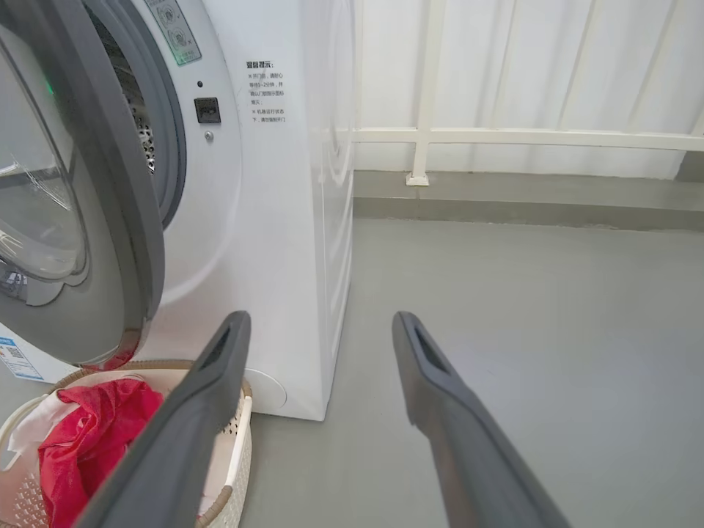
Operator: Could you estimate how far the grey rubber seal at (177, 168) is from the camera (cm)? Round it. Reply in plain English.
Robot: That's 37 centimetres.
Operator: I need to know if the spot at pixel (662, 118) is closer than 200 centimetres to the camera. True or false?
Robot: true
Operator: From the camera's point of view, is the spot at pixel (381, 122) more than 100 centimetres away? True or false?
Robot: true
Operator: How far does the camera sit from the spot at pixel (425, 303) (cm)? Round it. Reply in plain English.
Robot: 88 centimetres, roughly.
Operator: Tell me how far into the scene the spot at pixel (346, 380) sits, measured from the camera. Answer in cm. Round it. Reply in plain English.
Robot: I'd say 67 centimetres.
